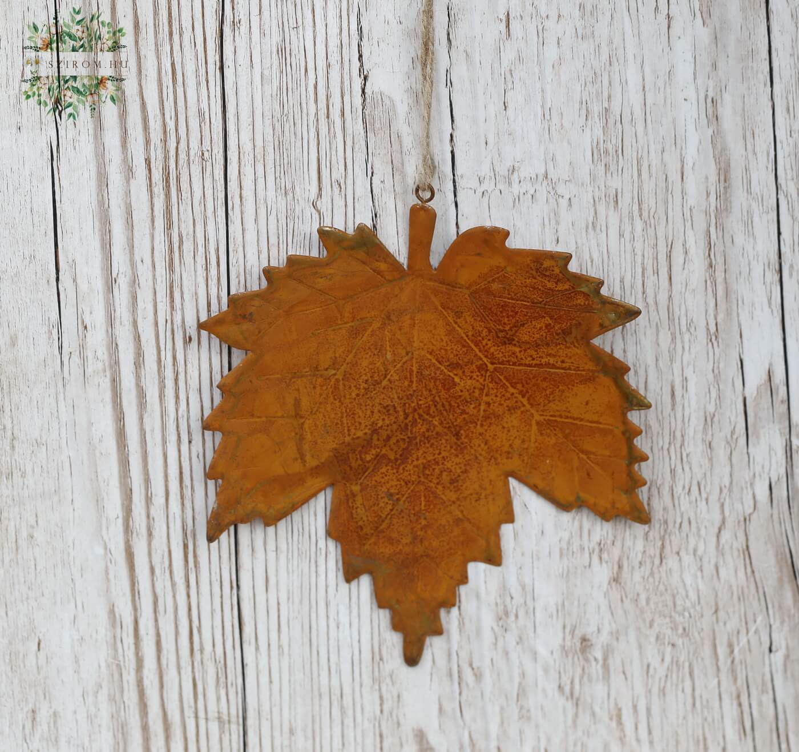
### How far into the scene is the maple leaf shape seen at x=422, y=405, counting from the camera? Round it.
37 cm

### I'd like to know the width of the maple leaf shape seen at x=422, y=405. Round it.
16 cm

